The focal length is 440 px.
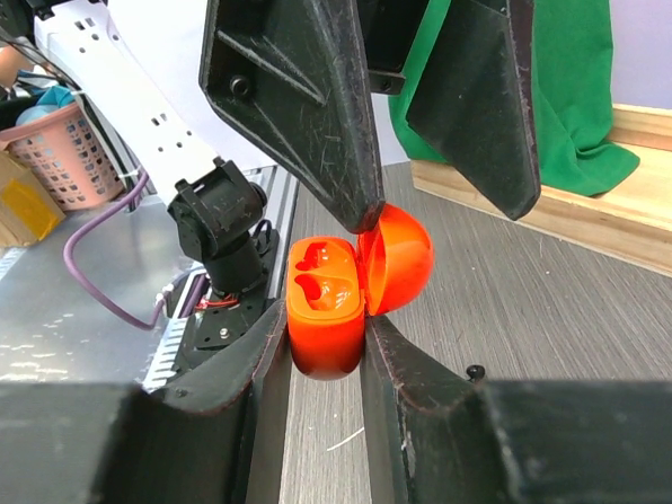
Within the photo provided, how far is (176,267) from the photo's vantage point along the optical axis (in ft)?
1.962

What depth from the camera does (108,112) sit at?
0.407 metres

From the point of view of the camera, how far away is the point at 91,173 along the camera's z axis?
75.7 centimetres

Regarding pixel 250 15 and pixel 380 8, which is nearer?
pixel 250 15

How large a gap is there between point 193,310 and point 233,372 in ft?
1.503

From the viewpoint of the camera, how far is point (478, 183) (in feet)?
0.540

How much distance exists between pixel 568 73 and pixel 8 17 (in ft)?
1.971

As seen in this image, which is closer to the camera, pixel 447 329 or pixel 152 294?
pixel 447 329

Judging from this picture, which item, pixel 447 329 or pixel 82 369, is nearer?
pixel 447 329

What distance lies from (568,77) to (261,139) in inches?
21.70

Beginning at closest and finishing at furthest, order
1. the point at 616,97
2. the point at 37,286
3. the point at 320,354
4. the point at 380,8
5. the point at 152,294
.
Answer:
the point at 320,354, the point at 380,8, the point at 152,294, the point at 37,286, the point at 616,97

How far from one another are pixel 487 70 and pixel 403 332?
1.010 feet

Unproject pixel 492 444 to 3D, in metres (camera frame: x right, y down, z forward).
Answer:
(0.011, 0.014, 0.032)

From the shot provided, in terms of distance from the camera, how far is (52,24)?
38.0 cm

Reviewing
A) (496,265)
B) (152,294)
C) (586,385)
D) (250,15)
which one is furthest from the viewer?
(152,294)

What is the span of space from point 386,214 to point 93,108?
2.386 feet

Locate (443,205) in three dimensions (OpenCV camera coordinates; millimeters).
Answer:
(140, -60, 578)

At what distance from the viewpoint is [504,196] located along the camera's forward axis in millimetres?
156

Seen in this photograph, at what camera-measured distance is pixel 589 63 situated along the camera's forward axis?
21.51 inches

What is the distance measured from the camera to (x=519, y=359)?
37.7 centimetres

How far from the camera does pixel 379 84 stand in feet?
0.633

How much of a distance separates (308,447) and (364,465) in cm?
4.9

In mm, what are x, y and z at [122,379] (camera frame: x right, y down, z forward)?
(-223, 133, 455)
